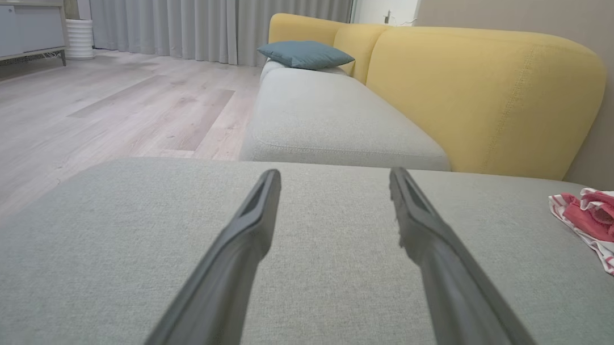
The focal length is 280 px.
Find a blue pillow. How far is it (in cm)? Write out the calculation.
Position in the image: (299, 54)
Edge pixels: (264, 55), (349, 55)
Size in the image = 349 - 264 = 85 px
Physical size ≈ 56.0 cm
Depth = focal length × physical size / size in the image = 280 × 56.0 / 85 = 184.5 cm
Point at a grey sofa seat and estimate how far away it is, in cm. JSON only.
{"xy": [324, 122], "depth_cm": 76.1}
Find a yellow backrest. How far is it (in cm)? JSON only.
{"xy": [498, 90], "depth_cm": 68.0}
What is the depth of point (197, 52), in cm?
344.6
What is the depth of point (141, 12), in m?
3.168
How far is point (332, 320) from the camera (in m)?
0.233
